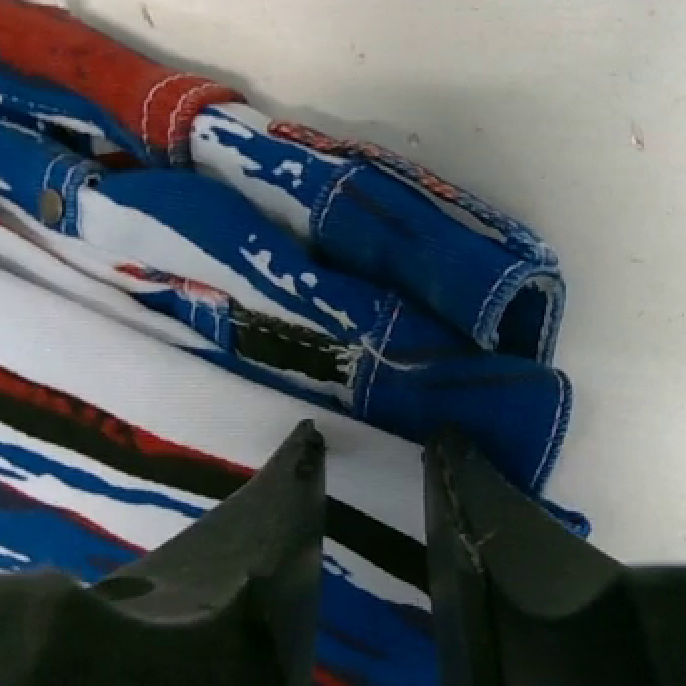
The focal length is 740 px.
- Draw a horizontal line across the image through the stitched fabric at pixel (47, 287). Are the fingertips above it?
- No.
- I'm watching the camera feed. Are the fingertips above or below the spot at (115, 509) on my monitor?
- The fingertips appear above the spot at (115, 509) in the image.
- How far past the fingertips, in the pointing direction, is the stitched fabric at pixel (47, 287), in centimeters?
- About 2 centimeters along the axis.
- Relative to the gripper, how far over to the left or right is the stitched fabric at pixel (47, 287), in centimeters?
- Best guess: 7 centimeters to the left.
